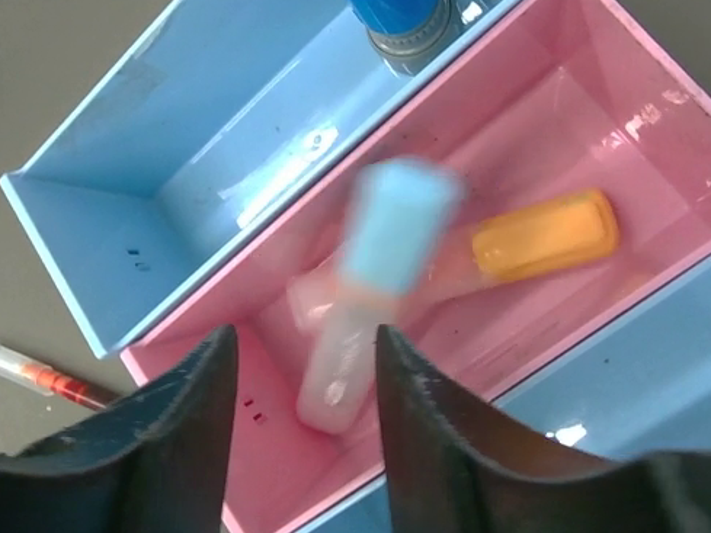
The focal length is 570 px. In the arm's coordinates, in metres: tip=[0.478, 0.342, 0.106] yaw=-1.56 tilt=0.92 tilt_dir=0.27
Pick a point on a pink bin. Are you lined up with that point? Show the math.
Pink bin: at (564, 100)
Going straight down, the gripper lands at: (347, 324)
Gap right in the picture ≈ 0.069 m
Gap up in the picture ≈ 0.077 m
Picture right, in the arm's axes = (cos(yaw), sin(yaw)) = (cos(-1.56), sin(-1.56)) = (0.011, -1.000)
Picture up, in the arm's axes = (-sin(yaw), cos(yaw)) = (1.000, 0.011)
Move = gap right × picture right + gap up × picture up = 0.069 × (0.011, -1.000) + 0.077 × (1.000, 0.011) = (0.078, -0.068) m
New position = tip + move = (0.478, 0.342) + (0.078, -0.068) = (0.556, 0.274) m
Distance to move = √(0.078² + (-0.068)²) = 0.103 m
Lined up (within 0.02 m)? 0.103 ≥ 0.02, so no
